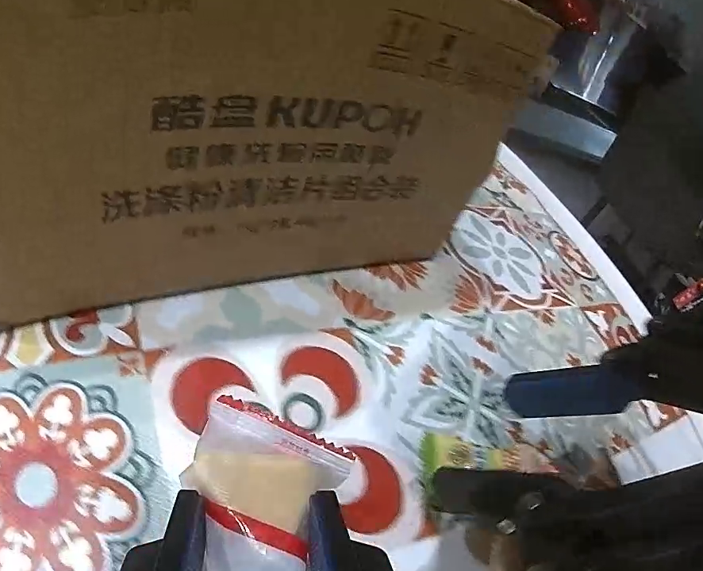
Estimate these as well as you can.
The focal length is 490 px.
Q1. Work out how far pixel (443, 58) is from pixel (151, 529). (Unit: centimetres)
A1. 19.1 centimetres

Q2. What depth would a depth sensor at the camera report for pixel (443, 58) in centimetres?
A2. 16.6 centimetres

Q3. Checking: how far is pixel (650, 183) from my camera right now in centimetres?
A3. 123.2 centimetres

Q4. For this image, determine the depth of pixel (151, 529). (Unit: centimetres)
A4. 12.8 centimetres

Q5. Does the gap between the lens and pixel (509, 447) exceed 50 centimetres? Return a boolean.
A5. False

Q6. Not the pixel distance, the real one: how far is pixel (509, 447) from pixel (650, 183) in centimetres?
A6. 137.6 centimetres

